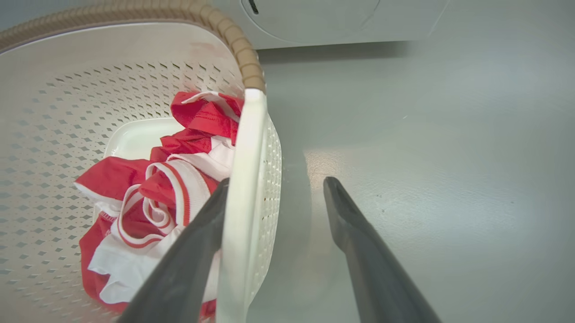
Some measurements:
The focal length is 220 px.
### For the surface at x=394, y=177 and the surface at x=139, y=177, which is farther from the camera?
the surface at x=394, y=177

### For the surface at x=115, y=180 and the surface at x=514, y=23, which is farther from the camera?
the surface at x=514, y=23

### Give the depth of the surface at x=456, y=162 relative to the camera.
approx. 21.1 cm

